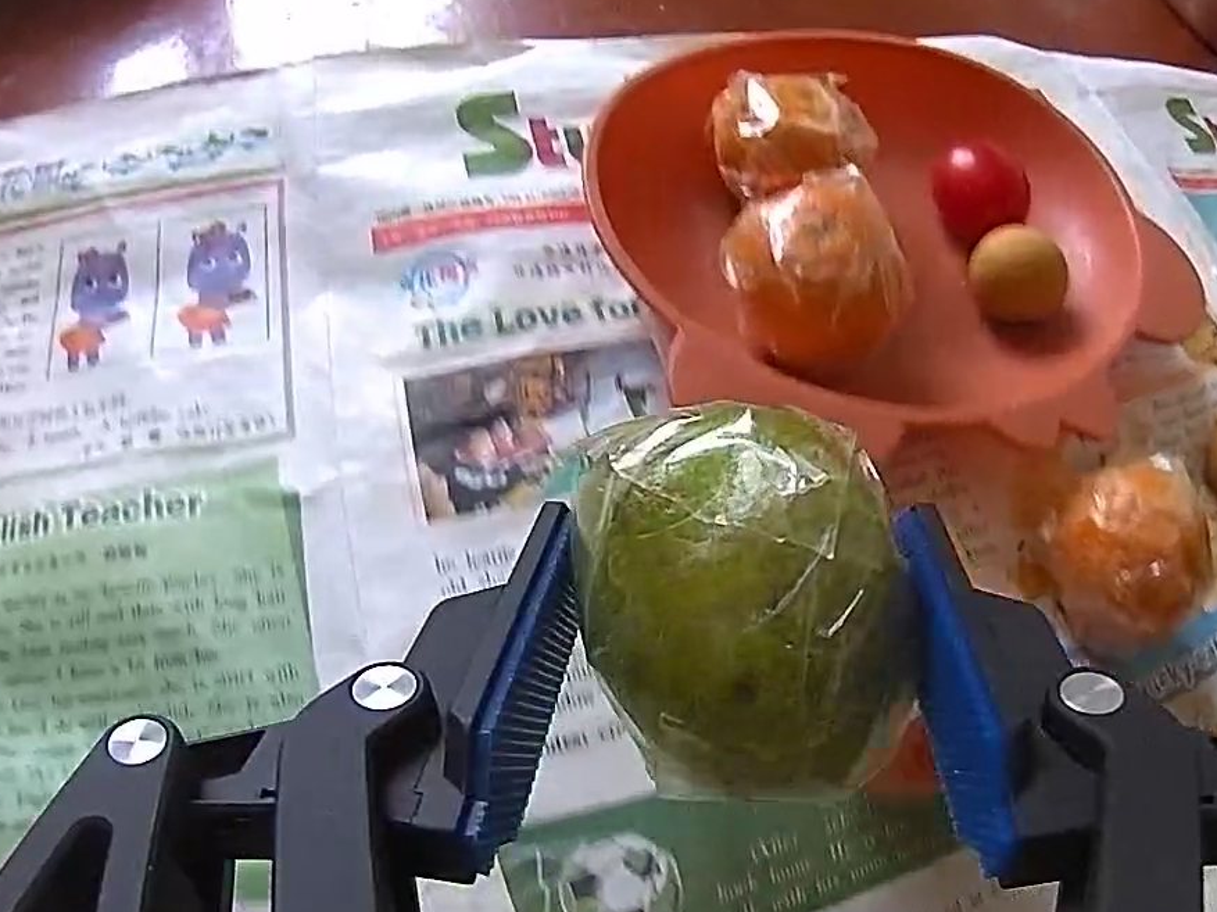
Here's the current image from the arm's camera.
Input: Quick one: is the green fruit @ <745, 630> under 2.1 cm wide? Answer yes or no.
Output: No
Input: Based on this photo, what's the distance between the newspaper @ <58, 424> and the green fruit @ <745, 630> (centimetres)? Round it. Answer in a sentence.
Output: The direct distance between the newspaper @ <58, 424> and the green fruit @ <745, 630> works out to 17 cm.
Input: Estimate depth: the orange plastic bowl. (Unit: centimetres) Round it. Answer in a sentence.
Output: The orange plastic bowl has a depth from the camera of 21 cm.
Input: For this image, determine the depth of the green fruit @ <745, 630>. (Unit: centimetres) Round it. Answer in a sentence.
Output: The green fruit @ <745, 630> has a depth from the camera of 9 cm.
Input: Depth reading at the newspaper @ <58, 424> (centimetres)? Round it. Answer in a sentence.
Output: In camera coordinates, the newspaper @ <58, 424> has a depth of 15 cm.
